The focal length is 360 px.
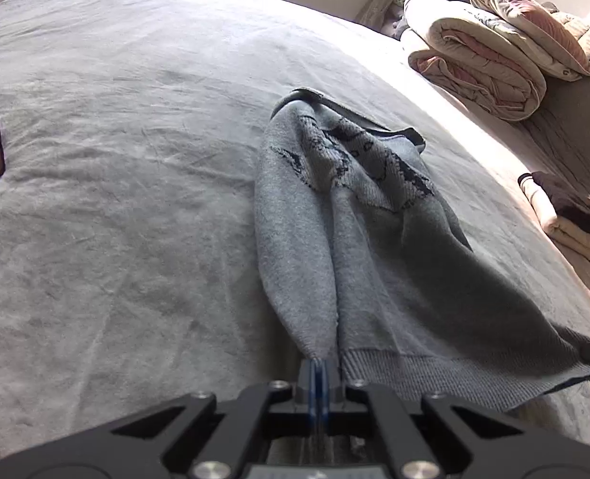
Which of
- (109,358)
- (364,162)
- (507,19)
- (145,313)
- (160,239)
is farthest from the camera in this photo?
(507,19)

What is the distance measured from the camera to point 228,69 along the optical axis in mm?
538

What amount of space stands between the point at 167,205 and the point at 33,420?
19.8 centimetres

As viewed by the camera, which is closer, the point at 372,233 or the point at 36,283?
the point at 36,283

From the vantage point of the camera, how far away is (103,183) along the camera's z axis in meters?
0.283

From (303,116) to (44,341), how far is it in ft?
1.167

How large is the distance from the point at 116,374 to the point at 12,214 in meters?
0.173

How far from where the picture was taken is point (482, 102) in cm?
105.0

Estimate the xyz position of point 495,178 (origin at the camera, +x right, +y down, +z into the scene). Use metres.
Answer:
(0.389, -0.131, 0.616)

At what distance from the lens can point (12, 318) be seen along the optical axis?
17.7 centimetres

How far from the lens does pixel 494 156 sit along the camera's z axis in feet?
2.339

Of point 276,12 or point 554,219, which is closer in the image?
point 554,219

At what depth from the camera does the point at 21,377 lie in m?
0.156

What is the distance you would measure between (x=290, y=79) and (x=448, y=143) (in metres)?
0.324

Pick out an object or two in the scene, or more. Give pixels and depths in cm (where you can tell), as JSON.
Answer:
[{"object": "grey sweater", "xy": [367, 243]}, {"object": "grey bedspread", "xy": [106, 209], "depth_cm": 26.5}]

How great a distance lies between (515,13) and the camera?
2.777 feet

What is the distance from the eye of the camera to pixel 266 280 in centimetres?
24.3

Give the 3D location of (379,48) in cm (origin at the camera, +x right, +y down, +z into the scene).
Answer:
(28.0, -67.5, 109.4)
